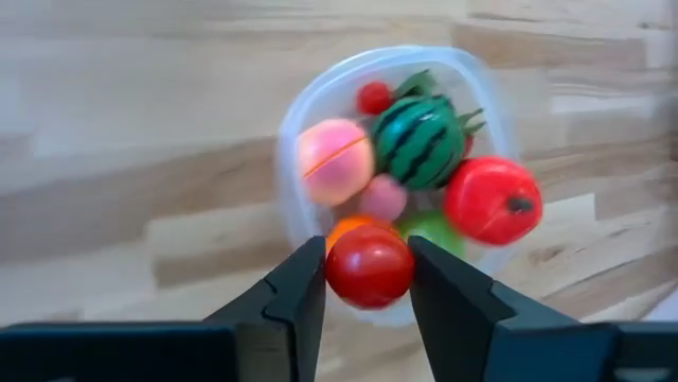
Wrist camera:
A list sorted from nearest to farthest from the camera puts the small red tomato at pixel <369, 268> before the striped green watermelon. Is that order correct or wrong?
correct
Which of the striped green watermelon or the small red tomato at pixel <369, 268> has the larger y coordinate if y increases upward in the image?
the striped green watermelon
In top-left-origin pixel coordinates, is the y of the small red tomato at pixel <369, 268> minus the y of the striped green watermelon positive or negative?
positive
